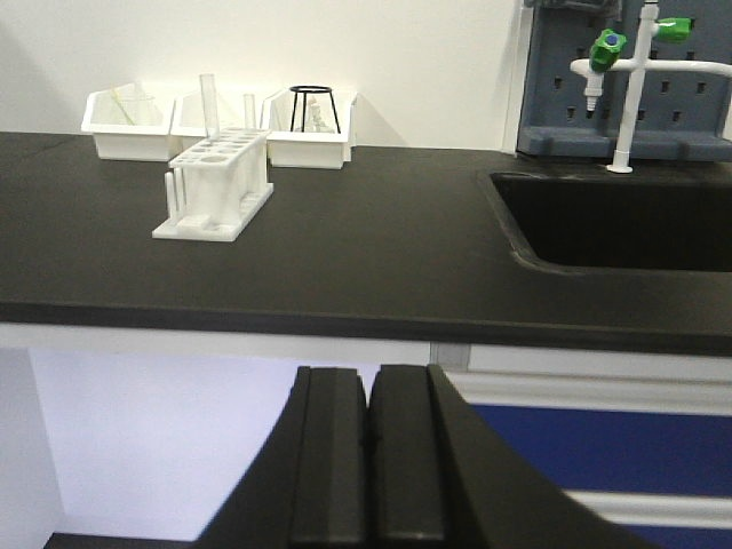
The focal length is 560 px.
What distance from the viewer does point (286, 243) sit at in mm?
690

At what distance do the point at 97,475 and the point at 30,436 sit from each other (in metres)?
0.160

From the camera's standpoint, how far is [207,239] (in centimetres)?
69.2

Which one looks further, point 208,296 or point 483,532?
point 208,296

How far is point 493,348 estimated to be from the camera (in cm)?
55.1

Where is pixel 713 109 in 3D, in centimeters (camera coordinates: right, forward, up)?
(69.6, 114.6, 29.5)

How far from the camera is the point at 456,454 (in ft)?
0.289

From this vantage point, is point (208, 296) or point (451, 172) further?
point (451, 172)

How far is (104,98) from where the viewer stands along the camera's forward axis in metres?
1.053

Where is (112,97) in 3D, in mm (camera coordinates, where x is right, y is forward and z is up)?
(-476, 1072, 298)

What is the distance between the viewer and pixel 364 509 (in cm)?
8.0

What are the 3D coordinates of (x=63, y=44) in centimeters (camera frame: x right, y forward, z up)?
(-62.6, 118.2, 44.0)

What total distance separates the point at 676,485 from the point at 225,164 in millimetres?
612

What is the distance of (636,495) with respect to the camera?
62.4 centimetres

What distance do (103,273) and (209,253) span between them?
11.4 cm

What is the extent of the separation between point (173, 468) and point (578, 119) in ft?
3.499

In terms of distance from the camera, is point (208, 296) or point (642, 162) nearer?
point (208, 296)

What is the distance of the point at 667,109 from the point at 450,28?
0.468 m

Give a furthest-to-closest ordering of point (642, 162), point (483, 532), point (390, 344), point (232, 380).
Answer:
1. point (642, 162)
2. point (232, 380)
3. point (390, 344)
4. point (483, 532)

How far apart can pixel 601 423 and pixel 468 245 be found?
0.247 metres

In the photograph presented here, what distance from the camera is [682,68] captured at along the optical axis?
0.979 m

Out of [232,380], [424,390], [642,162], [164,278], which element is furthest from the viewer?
[642,162]

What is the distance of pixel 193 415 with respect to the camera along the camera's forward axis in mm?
1058
